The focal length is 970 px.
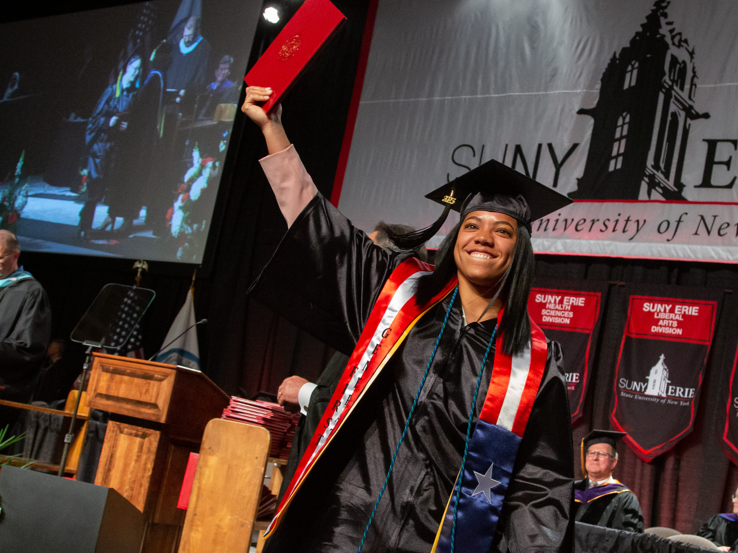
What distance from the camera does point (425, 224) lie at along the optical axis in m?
8.14

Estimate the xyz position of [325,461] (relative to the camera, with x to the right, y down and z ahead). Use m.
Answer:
(-0.08, 0.37, 1.91)

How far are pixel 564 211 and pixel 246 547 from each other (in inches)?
184

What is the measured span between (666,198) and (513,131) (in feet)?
4.88

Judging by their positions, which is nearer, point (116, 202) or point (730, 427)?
point (730, 427)

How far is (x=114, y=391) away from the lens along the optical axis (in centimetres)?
478

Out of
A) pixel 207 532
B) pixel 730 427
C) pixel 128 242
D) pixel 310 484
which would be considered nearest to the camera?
pixel 310 484

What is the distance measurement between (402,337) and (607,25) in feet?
21.5

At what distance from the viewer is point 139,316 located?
9.07 meters

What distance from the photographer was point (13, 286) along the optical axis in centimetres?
592

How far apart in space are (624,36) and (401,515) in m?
6.65

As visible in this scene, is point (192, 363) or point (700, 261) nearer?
point (700, 261)

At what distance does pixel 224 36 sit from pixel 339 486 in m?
8.94

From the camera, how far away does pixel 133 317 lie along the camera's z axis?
9002 millimetres

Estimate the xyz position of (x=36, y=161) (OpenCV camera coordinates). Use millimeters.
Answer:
(-3798, -1319, 11404)

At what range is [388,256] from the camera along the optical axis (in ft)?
7.09

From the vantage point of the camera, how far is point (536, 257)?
745 cm

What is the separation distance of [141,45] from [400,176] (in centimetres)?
398

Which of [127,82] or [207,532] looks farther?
[127,82]

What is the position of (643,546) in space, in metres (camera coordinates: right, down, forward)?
(1.38, 1.36, 4.75)

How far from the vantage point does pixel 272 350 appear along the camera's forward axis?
10081 mm

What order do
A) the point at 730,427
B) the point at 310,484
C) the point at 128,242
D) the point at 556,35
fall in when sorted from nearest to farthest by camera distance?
the point at 310,484 → the point at 730,427 → the point at 556,35 → the point at 128,242

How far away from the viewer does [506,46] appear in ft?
27.4
